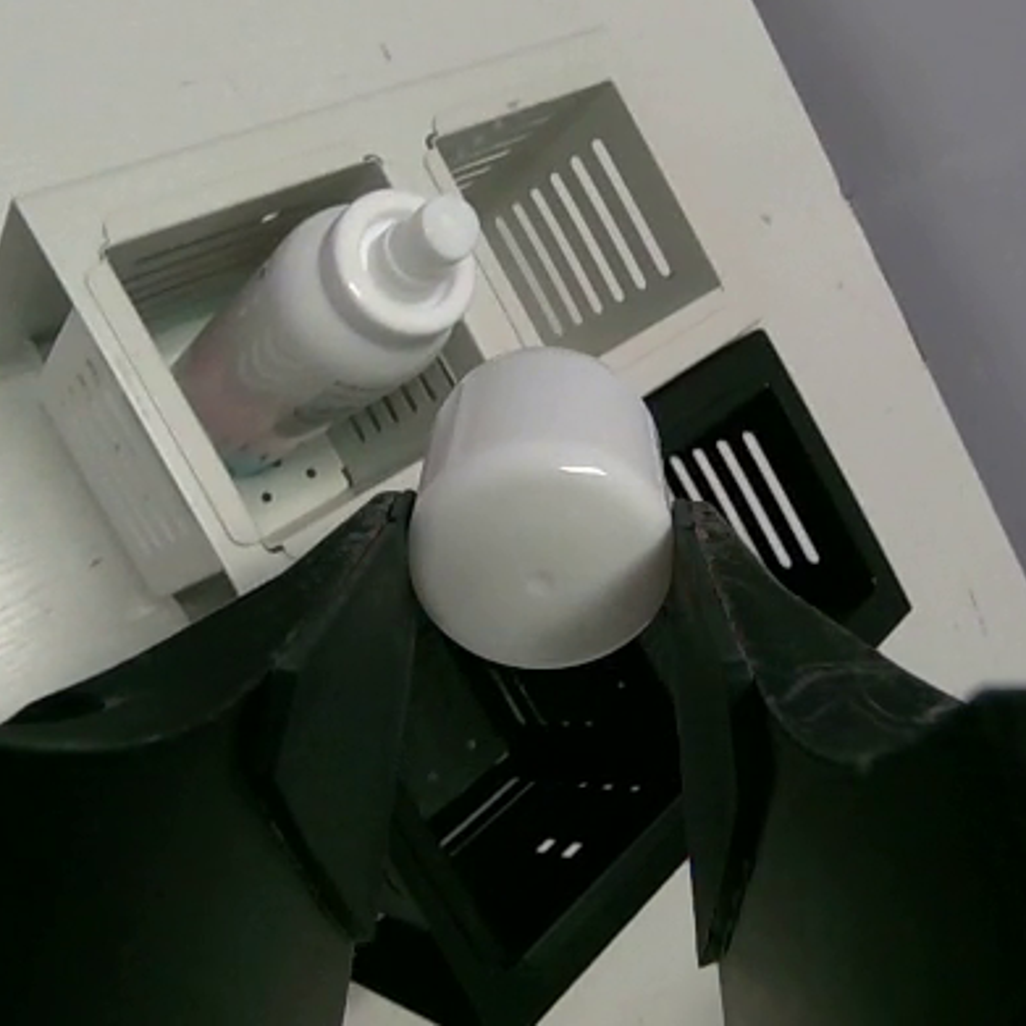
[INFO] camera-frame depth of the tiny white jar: 13.0 centimeters
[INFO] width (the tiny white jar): 3.3 centimeters
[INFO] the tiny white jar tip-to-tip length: 4.6 centimeters
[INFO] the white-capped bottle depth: 22.4 centimeters
